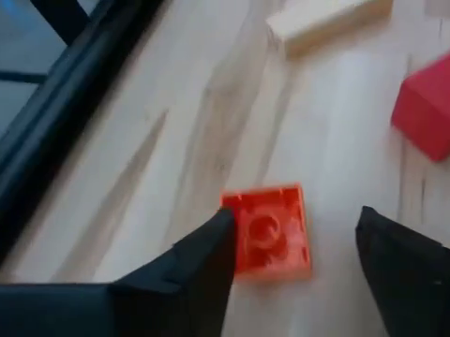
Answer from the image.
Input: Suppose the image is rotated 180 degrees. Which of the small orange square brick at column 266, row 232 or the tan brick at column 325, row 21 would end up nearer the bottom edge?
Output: The tan brick.
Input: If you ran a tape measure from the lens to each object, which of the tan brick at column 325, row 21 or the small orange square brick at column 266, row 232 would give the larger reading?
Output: The tan brick.
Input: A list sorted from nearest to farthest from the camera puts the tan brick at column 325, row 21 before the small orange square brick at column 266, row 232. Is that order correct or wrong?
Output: Wrong.
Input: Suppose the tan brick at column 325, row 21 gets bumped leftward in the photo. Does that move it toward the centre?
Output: Yes.
